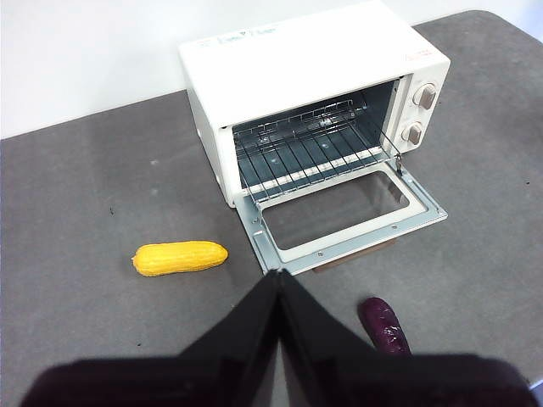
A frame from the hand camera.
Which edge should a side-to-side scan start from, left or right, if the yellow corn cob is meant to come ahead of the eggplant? left
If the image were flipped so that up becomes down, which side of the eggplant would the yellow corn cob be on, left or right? left
